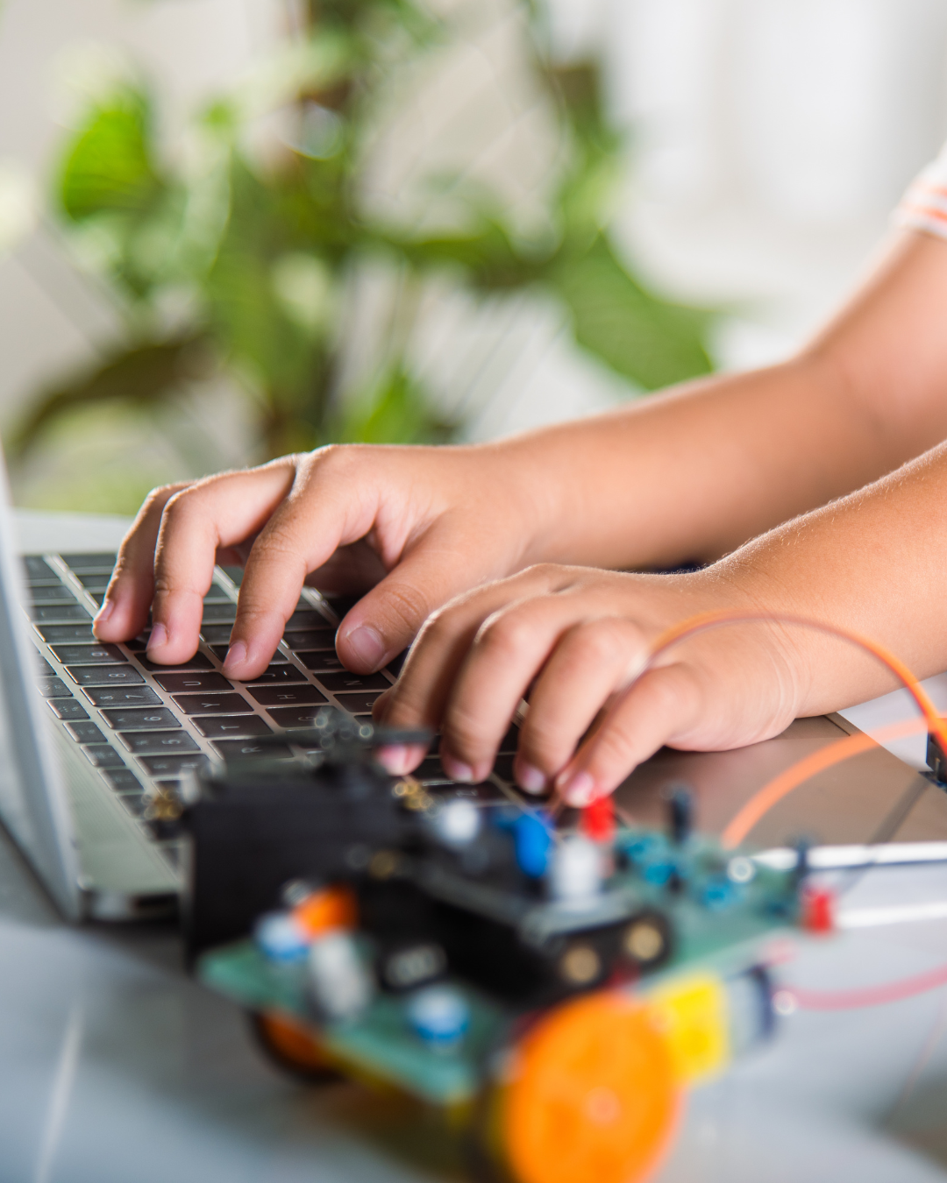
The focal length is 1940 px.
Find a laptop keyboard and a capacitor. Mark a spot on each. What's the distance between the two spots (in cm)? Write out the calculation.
Laptop keyboard: pixel (189, 692), depth ≈ 43.1 cm
Capacitor: pixel (338, 976), depth ≈ 26.9 cm
Gap across the image ≈ 5.4 cm
Depth gap = 43.1 - 26.9 = 16.2 cm
Straight-line distance = √(gap across the image² + depth gap²) = √(5.4² + 16.2²) = 17.1 cm
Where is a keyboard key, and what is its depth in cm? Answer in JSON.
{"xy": [158, 742], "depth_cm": 40.0}
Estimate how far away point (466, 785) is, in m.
0.380
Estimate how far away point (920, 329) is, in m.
0.584
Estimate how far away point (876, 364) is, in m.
0.588
